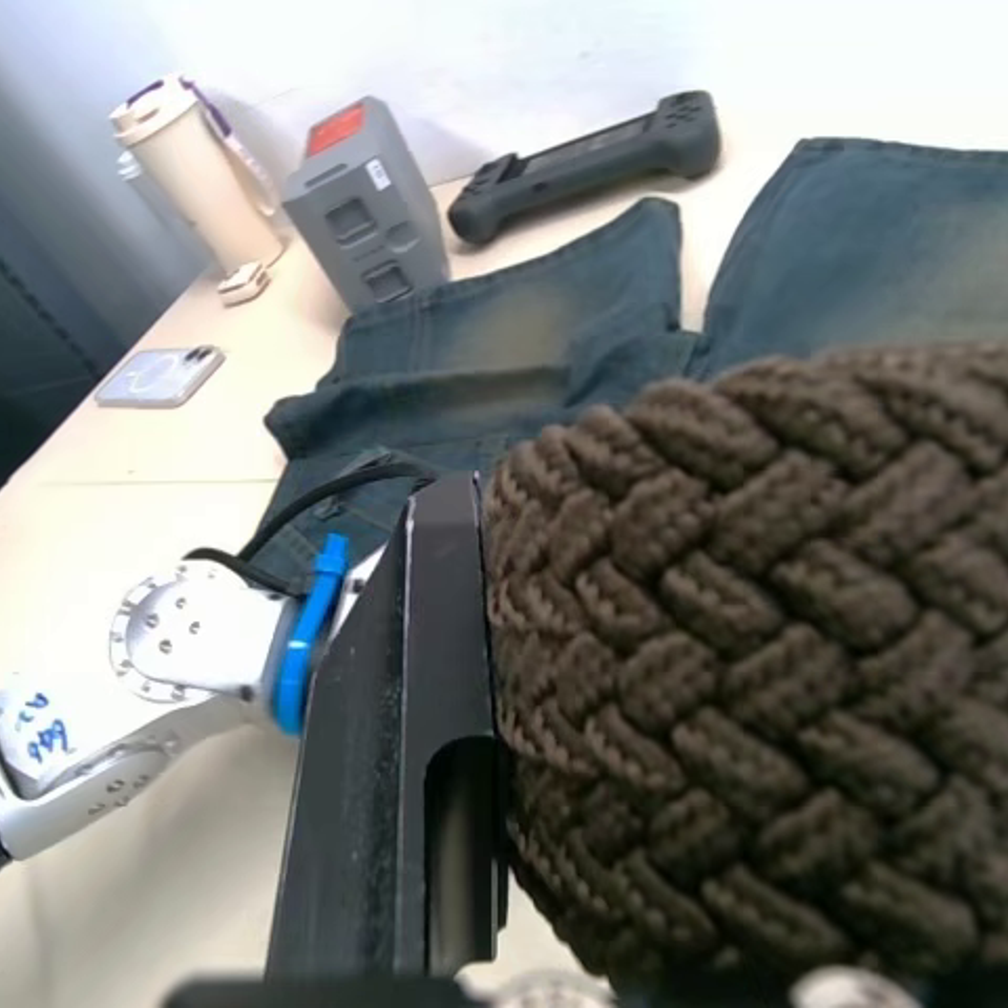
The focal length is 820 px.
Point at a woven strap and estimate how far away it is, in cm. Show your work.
Location: (817, 614)
Edges: (815, 361), (827, 960)
Size in pixels = sqrt((827 - 815)^2 + (960 - 361)^2) = 599 px
Physical size ≈ 4.4 cm
Distance from the camera = focal length * physical size / size in pixels = 820 * 4.4 / 599 = 6.0 cm
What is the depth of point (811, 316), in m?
0.409
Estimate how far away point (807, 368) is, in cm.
6.3
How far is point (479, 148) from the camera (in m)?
0.741
